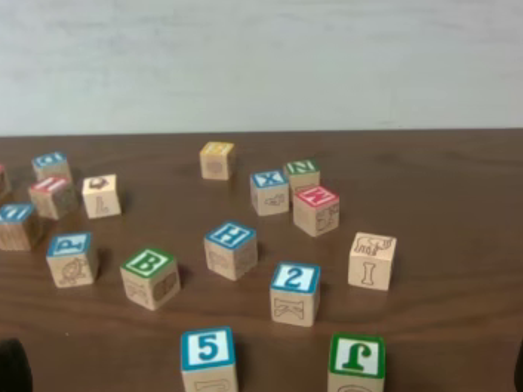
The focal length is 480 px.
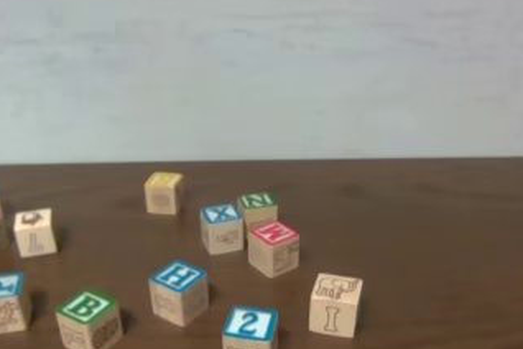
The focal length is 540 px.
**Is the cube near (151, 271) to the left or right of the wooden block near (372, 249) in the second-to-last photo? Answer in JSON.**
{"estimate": "left"}

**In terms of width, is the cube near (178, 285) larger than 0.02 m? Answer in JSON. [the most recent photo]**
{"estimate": true}

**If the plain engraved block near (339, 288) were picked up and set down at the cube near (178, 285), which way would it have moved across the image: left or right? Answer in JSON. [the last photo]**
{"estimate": "left"}

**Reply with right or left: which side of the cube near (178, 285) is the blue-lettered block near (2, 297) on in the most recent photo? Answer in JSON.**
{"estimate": "left"}

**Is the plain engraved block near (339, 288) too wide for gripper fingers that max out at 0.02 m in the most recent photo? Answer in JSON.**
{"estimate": true}

